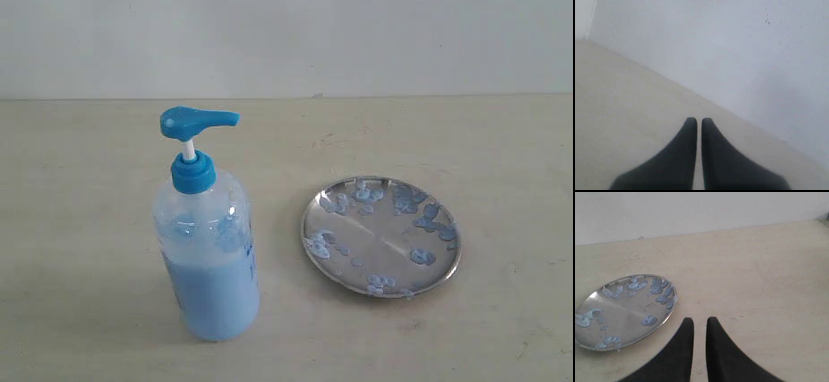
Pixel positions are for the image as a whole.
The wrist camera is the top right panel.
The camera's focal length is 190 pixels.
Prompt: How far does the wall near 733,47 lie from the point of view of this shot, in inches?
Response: 25.0 in

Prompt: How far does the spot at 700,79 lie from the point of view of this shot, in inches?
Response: 27.3 in

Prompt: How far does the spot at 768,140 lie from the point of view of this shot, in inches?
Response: 26.2 in

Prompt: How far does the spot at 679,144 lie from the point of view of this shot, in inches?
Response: 3.4 in

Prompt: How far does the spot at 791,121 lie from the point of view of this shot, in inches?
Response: 27.3 in

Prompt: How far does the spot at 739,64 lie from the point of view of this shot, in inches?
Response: 25.6 in

